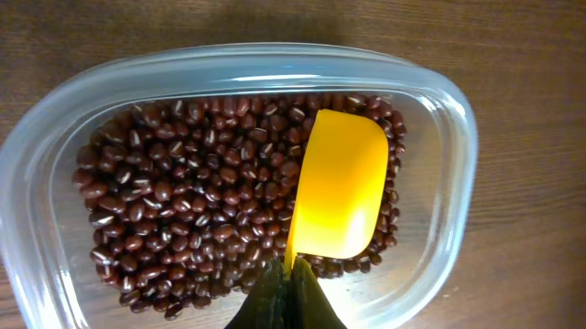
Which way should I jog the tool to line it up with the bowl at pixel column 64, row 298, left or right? Left.
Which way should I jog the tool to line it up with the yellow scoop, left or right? Right.
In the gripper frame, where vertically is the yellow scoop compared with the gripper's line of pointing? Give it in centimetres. Up: 2cm.
